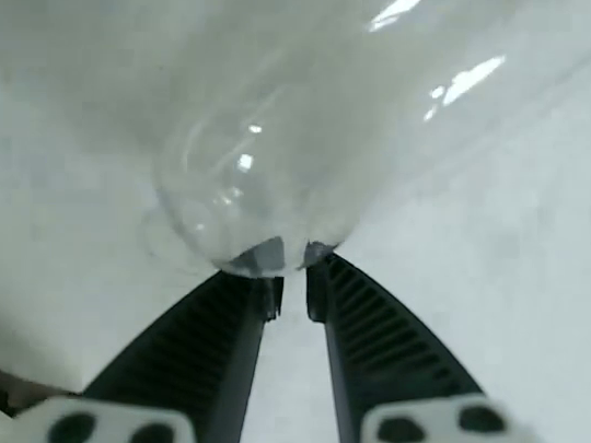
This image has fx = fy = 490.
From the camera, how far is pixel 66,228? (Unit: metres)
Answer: 0.15 m.
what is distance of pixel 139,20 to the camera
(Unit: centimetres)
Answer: Close to 12 cm.
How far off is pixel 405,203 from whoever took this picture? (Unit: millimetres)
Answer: 132 mm, roughly.
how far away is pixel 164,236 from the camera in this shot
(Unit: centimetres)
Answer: 15 cm or so.
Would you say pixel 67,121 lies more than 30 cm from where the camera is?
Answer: No.
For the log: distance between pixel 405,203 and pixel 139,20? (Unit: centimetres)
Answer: 8 cm
